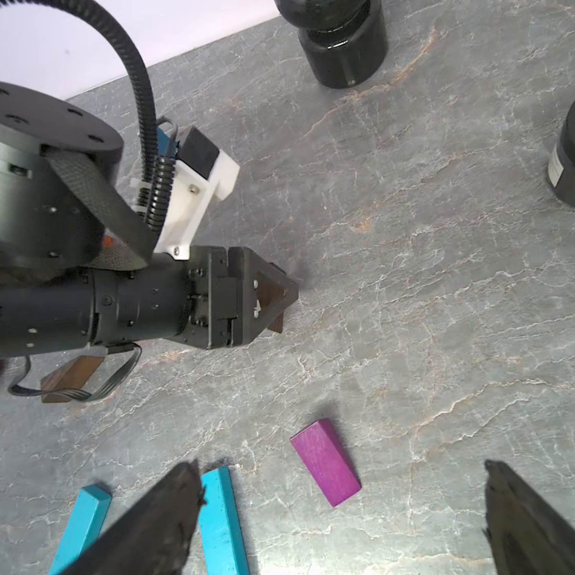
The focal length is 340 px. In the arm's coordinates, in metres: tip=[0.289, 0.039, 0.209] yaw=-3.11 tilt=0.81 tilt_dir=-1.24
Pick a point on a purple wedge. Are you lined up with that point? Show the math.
Purple wedge: at (325, 462)
Going straight down, the gripper lands at: (410, 435)
Gap right in the picture: about -0.067 m
Gap up in the picture: about -0.021 m
Picture right, in the arm's axes = (cos(yaw), sin(yaw)) = (cos(-3.11), sin(-3.11)) = (-1.000, -0.032)
Picture up, in the arm's axes = (-sin(yaw), cos(yaw)) = (0.032, -1.000)
Move = gap right * picture right + gap up * picture up = -0.067 * (-1.000, -0.032) + (-0.021) * (0.032, -1.000) = (0.066, 0.023) m
Target = tip + move = (0.289, 0.039) + (0.066, 0.023) = (0.355, 0.062) m
Distance to move = sqrt(0.066^2 + 0.023^2) = 0.070 m
Lined up (within 0.02 m)? 0.070 >= 0.02, so no
